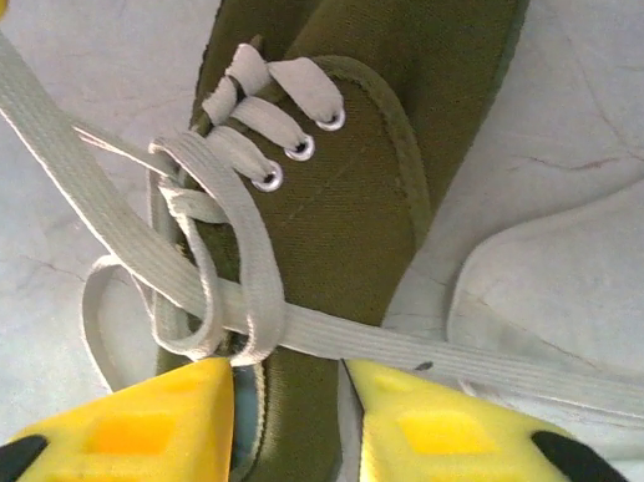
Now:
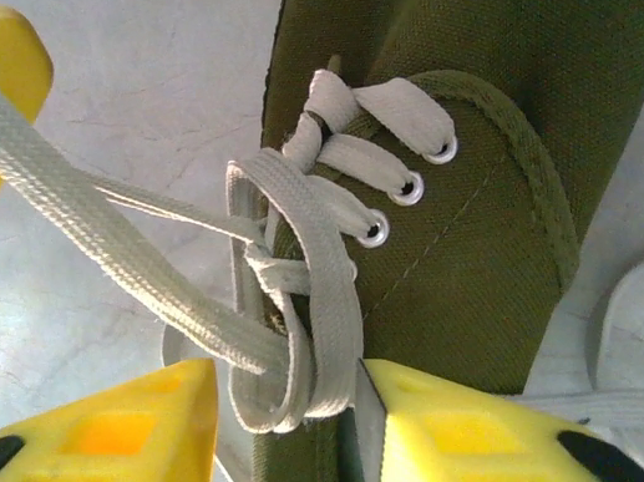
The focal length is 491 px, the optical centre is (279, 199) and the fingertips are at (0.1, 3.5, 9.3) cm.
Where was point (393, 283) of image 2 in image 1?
[280, 223]
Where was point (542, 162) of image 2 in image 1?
[408, 139]
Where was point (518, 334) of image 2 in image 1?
[379, 278]
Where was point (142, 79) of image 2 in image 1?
[88, 42]
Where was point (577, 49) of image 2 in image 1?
[445, 54]
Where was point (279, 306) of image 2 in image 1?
[184, 230]
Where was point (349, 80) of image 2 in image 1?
[267, 56]
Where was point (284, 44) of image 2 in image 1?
[222, 24]
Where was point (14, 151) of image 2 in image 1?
out of view
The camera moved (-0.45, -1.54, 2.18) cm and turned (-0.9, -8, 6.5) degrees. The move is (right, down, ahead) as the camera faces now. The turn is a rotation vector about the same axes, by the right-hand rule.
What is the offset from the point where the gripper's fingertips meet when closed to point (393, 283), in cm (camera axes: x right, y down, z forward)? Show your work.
In image 1: (280, 223)
Lens distortion: small
Corrected for the turn = (280, 223) rotated by (0.9, 8, -6.5) degrees = (351, 211)
Shift in y = 211 − 283 = -72 px
Pixels from centre = 211 − 199 = 12 px
Depth = (focal length × move down − pixels from centre × move ahead) ÷ shift = (491 × (-1.54) − 12 × 2.18) ÷ (-72) = (-756.14 − 26.16) ÷ (-72) = -782.3 ÷ (-72) = 10.9 cm
Right of the camera = (x − centre x) × depth ÷ focal length = (393 − 279) × 10.9 ÷ 491 = 2.5 cm
Down from the camera = (y − centre y) × depth ÷ focal length = (283 − 199) × 10.9 ÷ 491 = 1.9 cm
From the fingertips = (right, down, depth) − fingertips = (2.5, 1.9, 10.9) − (0.1, 3.5, 9.3) = (2.4, -1.6, 1.6) cm
Is that point where the fingertips would close? no
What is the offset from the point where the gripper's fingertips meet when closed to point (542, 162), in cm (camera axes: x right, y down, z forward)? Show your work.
In image 1: (408, 139)
Lens distortion: small
Corrected for the turn = (408, 139) rotated by (0.9, 8, -6.5) degrees = (476, 109)
Shift in x = 476 − 542 = -66 px
Pixels from centre = 476 − 279 = 197 px
Depth = (focal length × move right − pixels from centre × move ahead) ÷ shift = (491 × (-0.45) − 197 × 2.18) ÷ (-66) = (-220.95 − 429.46) ÷ (-66) = -650.41 ÷ (-66) = 9.9 cm
Right of the camera = (x − centre x) × depth ÷ focal length = (542 − 279) × 9.9 ÷ 491 = 5.3 cm
Down from the camera = (y − centre y) × depth ÷ focal length = (162 − 199) × 9.9 ÷ 491 = -0.7 cm
From the fingertips = (right, down, depth) − fingertips = (5.3, -0.7, 9.9) − (0.1, 3.5, 9.3) = (5.2, -4.2, 0.6) cm
Is that point where the fingertips would close? no
